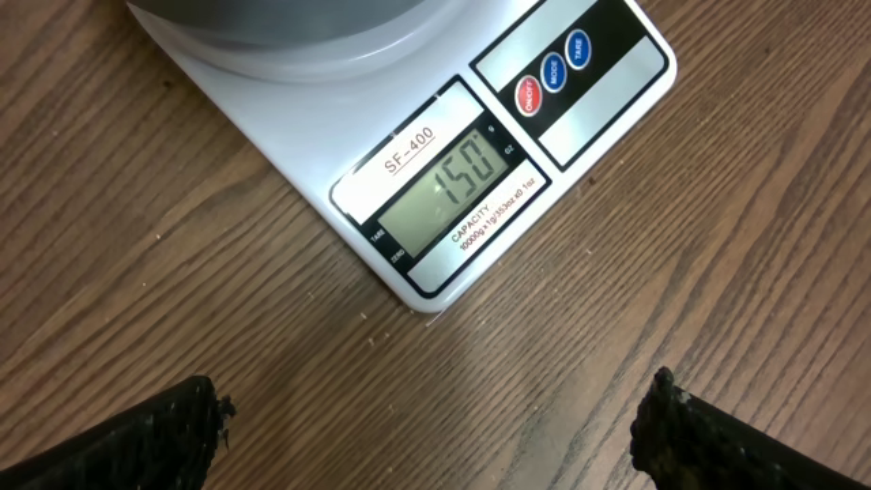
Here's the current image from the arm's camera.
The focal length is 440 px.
> Identify whether the scale at 340,136 is left or right of the gripper in the image.
1: left 2: right
1
> Based on the hand-eye camera, up or down to aim at the scale at 340,136?
1: down 2: up
2
> What distance along the pointing axis separates the jaws from the scale at 340,136?
1: 23.0 cm 2: 9.2 cm 3: 14.6 cm
2
